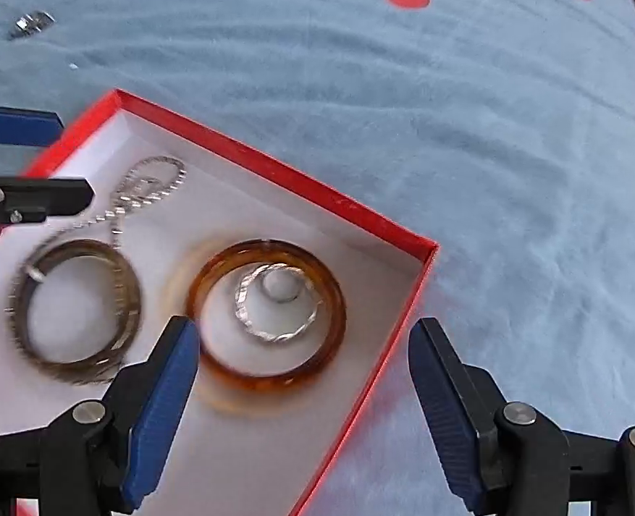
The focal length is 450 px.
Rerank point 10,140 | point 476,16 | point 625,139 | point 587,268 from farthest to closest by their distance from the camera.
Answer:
1. point 476,16
2. point 625,139
3. point 587,268
4. point 10,140

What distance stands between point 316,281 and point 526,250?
12.2cm

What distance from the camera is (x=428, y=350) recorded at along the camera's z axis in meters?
0.10

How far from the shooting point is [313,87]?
0.28m

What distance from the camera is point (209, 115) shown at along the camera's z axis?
265mm

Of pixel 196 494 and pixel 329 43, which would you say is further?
pixel 329 43

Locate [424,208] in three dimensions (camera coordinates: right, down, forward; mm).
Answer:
(60, -27, 244)

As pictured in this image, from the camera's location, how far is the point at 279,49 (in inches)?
11.86

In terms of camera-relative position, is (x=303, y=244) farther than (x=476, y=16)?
No

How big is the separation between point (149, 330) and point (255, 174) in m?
0.10

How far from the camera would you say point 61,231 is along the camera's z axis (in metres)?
0.22

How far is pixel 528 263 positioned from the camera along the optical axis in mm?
231

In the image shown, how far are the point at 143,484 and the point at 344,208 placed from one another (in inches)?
6.34

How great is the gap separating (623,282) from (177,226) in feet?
0.89

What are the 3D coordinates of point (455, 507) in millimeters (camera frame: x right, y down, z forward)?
(62, 114, 172)

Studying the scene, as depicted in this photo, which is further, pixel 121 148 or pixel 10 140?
pixel 121 148

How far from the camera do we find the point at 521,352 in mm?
207

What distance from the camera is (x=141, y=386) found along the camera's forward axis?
0.08 meters

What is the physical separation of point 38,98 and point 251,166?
18.3 cm

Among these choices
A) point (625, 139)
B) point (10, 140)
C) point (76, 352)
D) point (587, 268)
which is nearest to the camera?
point (10, 140)

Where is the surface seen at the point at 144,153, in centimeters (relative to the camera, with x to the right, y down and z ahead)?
(-10.5, -6.2, 25.0)

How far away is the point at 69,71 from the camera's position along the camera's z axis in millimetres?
273

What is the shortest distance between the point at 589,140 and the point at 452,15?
170 millimetres
